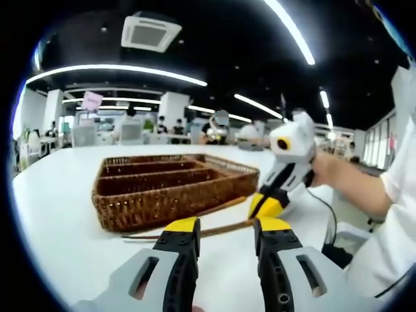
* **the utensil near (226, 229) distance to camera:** 0.178 m
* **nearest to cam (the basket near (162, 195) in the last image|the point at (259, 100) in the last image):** the basket near (162, 195) in the last image
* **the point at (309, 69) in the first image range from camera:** 2.128 m
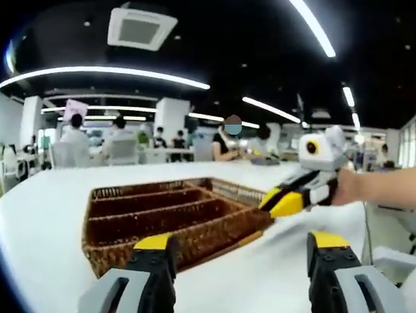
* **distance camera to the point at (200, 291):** 0.128 m
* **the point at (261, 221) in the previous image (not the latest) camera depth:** 0.096 m
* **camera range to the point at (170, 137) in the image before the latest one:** 2.693 m
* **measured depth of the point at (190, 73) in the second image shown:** 3.153 m
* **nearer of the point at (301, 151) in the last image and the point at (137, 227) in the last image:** the point at (137, 227) in the last image
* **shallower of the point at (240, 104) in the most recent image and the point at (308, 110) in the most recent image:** the point at (308, 110) in the most recent image
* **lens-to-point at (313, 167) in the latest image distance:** 0.237 m
